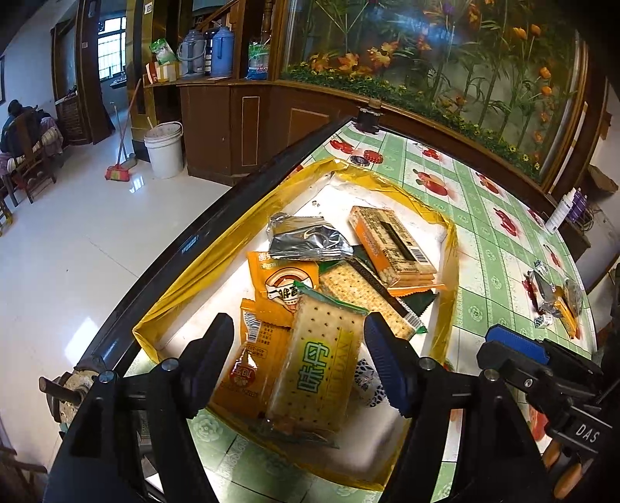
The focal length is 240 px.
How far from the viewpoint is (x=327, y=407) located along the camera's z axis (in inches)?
4.78

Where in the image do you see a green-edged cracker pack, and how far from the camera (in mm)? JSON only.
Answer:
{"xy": [364, 295], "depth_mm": 188}

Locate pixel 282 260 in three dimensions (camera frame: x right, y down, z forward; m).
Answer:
(-0.013, 0.005, 0.197)

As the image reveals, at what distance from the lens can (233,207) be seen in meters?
0.267

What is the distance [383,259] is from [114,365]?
241mm

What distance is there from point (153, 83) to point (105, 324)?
1.875 m

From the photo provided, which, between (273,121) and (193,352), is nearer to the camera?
(193,352)

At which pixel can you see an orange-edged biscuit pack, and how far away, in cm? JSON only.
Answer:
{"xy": [391, 245], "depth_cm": 20.8}

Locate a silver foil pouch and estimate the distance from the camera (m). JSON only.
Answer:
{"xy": [306, 242], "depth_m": 0.185}

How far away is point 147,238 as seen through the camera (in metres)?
1.197

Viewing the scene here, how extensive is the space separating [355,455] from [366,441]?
1.3 cm

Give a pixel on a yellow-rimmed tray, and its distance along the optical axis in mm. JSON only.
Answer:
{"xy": [451, 248], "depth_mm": 228}

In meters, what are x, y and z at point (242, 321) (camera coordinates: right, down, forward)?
(-0.041, 0.051, 0.170)

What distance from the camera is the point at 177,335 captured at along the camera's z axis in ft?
0.525

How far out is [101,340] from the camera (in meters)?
0.143

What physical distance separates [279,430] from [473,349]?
0.661 feet

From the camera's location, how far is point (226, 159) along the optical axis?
142.9 cm

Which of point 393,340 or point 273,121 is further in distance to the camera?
point 273,121

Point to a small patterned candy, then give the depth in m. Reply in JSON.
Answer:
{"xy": [367, 380], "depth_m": 0.144}

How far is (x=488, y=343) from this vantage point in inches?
3.58

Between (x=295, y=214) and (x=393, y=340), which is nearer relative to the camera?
(x=393, y=340)

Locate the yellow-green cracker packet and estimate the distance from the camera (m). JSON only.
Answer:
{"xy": [317, 367], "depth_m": 0.132}

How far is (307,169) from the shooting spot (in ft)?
0.840
